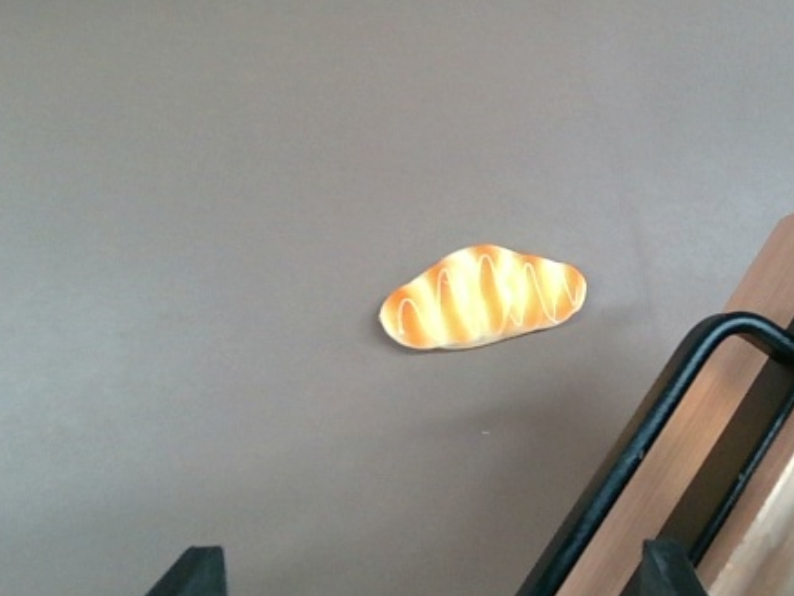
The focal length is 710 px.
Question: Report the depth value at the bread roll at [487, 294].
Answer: About 45.0 cm from the camera.

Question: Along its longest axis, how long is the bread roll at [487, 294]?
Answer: 13.2 cm or so.

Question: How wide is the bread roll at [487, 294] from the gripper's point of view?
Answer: Something like 6.2 cm.

